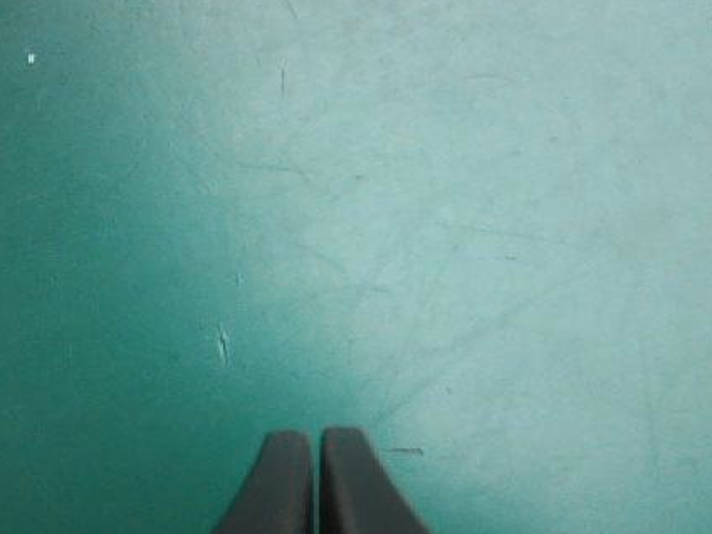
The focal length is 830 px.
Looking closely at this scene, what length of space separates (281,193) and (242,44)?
0.131ft

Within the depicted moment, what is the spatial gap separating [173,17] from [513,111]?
8.9cm

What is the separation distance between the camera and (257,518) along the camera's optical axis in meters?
0.090

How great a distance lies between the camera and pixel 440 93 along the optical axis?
0.212 meters

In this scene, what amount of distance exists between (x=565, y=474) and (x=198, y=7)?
146 millimetres

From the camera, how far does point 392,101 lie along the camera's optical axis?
0.693 feet

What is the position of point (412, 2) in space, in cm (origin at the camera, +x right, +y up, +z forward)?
(1.4, 6.8, 21.5)

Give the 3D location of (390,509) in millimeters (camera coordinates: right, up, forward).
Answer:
(4, -27, 92)

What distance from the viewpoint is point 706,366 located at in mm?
206

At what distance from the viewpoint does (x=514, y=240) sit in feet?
0.682

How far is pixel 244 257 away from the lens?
203 millimetres

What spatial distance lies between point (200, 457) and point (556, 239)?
0.334ft

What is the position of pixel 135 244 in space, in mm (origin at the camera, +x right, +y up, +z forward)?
(-54, 6, 201)

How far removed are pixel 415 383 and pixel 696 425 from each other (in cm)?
6.7

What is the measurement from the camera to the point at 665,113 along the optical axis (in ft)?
0.707

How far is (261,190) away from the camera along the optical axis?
205mm

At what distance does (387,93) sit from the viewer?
0.694ft

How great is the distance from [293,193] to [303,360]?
4.1 cm
